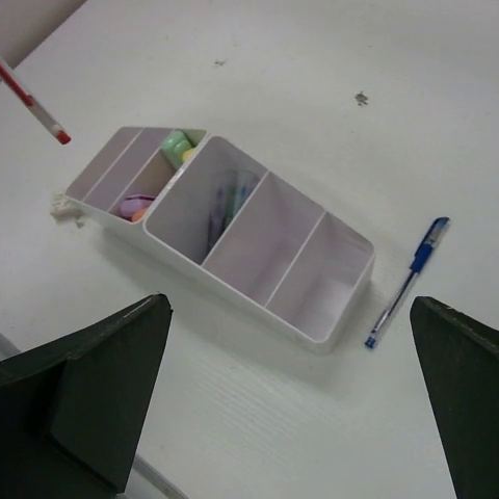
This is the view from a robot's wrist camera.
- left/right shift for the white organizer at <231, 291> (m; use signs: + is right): -0.042
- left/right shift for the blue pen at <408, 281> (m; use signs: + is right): +0.111
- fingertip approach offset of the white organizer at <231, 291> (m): 0.092
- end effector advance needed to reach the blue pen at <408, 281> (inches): 5.8
